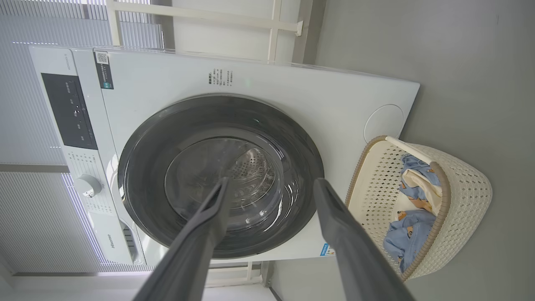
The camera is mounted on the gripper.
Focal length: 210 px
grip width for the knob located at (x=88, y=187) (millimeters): 50
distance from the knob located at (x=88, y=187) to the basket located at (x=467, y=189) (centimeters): 72.6
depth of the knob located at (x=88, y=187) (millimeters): 460
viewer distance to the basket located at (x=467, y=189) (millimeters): 310
